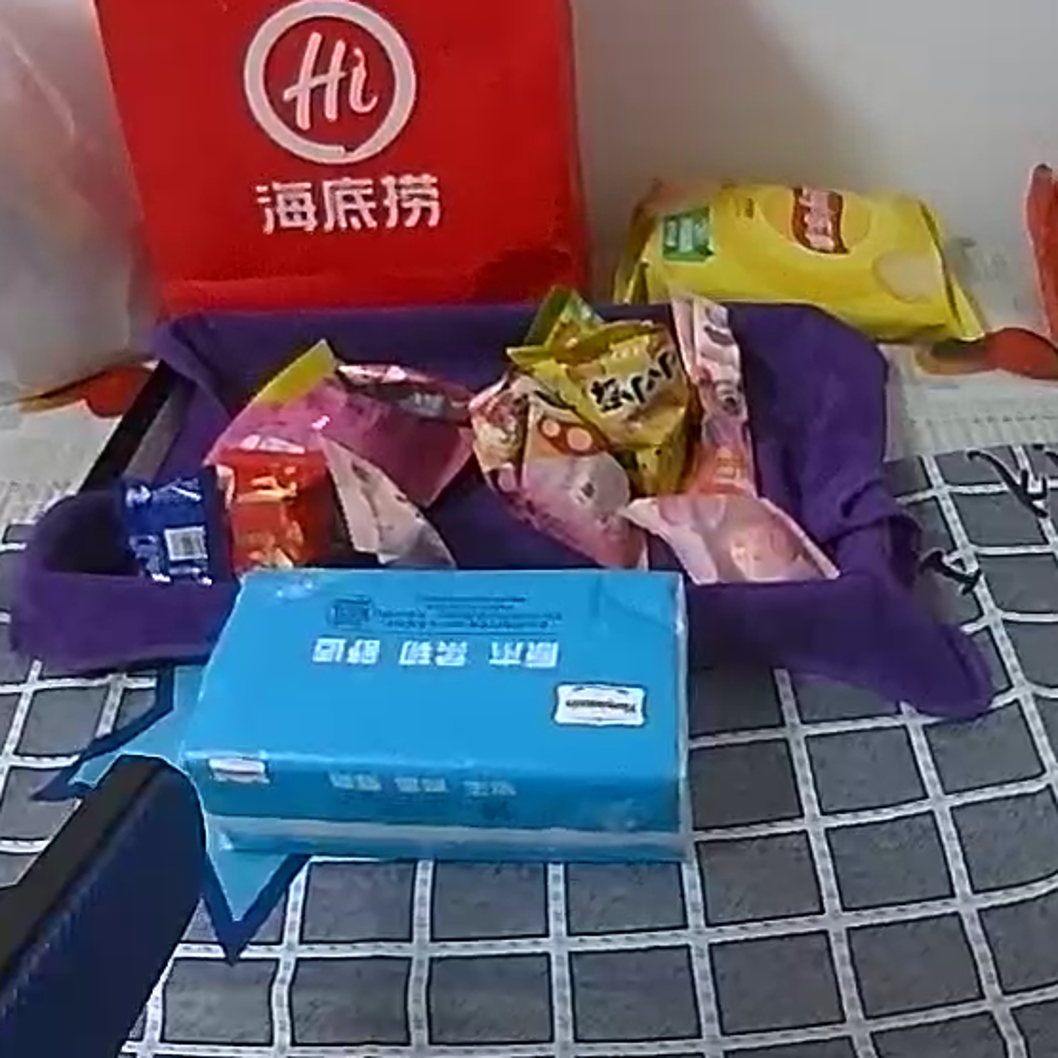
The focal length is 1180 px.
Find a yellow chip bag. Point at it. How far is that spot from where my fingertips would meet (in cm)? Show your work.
Where the fingertips would meet: pixel (687, 764), depth ≈ 12.9 cm
Yellow chip bag: pixel (809, 250), depth ≈ 60.7 cm
Ahead = object depth − fingertip depth = 60.7 − 12.9 = 47.8 cm
Right of the fingertips ≈ 6.8 cm
Down from the fingertips ≈ -13.6 cm
Distance = √(ahead² + right² + down²) = √(47.8² + 6.8² + (-13.6)²) = 50.2 cm
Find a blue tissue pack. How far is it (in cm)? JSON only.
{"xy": [447, 706], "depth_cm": 34.0}
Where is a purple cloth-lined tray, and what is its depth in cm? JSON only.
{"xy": [824, 401], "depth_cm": 51.6}
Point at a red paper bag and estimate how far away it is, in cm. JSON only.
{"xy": [328, 60], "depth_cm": 51.2}
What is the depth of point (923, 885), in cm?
34.9
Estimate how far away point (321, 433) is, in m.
0.450
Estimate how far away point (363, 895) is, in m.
0.346
